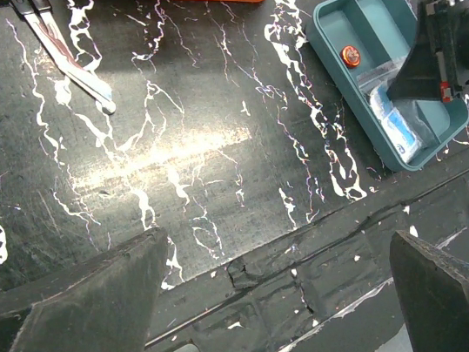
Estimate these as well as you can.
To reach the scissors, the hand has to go left.
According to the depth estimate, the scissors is 315 millimetres from the camera.
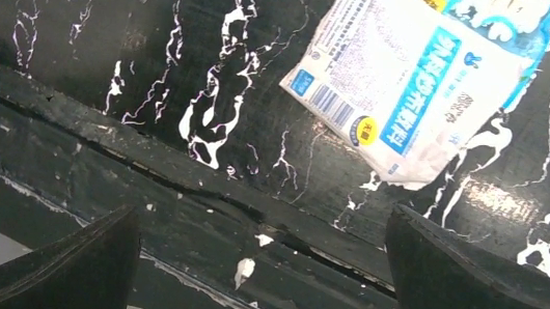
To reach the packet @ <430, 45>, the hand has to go right.
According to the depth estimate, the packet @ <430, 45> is 241 millimetres from the camera.
